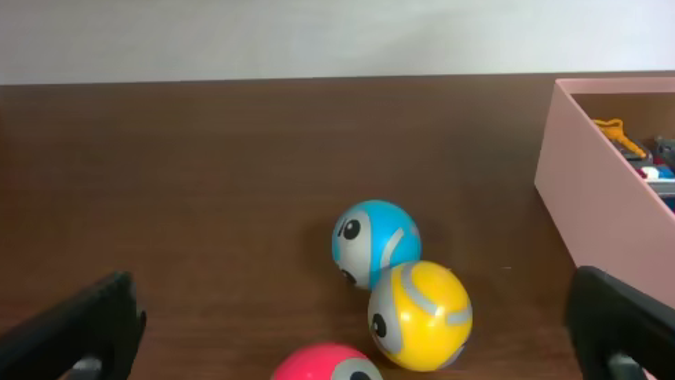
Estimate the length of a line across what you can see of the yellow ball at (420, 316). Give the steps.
Real size: about 5.5 cm
Edges: (368, 316), (471, 316)
Size in the image = 471 - 368 = 103 px
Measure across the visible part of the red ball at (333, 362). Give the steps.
Real size: about 4.1 cm
Edges: (283, 362), (371, 362)
Size in the image = 371 - 283 = 88 px
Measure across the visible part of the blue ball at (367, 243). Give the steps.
Real size: about 5.6 cm
Edges: (337, 262), (411, 218)
Size in the image = sqrt((411 - 337)^2 + (262 - 218)^2) = 86 px
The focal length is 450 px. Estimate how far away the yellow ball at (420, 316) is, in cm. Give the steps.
Depth = focal length * real size / size in the image = 450 * 5.5 / 103 = 24.0 cm
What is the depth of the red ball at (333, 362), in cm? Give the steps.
Depth = focal length * real size / size in the image = 450 * 4.1 / 88 = 21.0 cm
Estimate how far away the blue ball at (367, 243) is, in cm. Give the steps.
Depth = focal length * real size / size in the image = 450 * 5.6 / 86 = 29.3 cm
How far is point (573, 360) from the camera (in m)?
0.257
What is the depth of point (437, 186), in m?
0.406
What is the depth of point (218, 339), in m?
0.277
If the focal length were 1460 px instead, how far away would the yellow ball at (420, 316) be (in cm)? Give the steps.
Depth = focal length * real size / size in the image = 1460 * 5.5 / 103 = 78.0 cm
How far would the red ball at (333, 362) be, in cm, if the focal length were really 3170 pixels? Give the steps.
Depth = focal length * real size / size in the image = 3170 * 4.1 / 88 = 147.7 cm
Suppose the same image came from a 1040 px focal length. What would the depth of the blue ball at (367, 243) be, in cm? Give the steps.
Depth = focal length * real size / size in the image = 1040 * 5.6 / 86 = 67.7 cm
